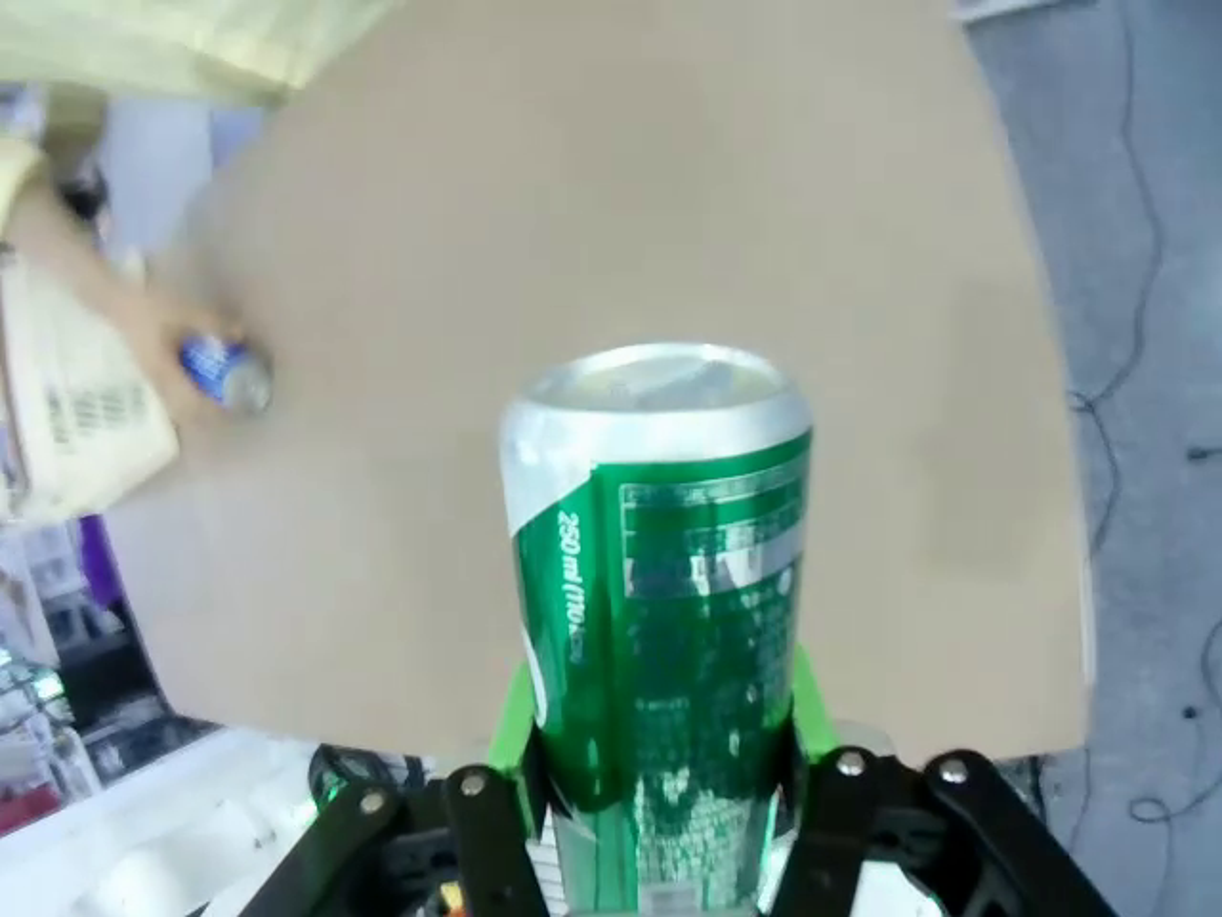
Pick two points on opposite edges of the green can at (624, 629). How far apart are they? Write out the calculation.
True span ≈ 5.1 cm
Endpoints: (524, 629), (795, 629)
Apparent span = 795 − 524 = 271 px
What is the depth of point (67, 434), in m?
0.572
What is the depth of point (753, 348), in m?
0.368
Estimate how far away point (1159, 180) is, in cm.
93.1
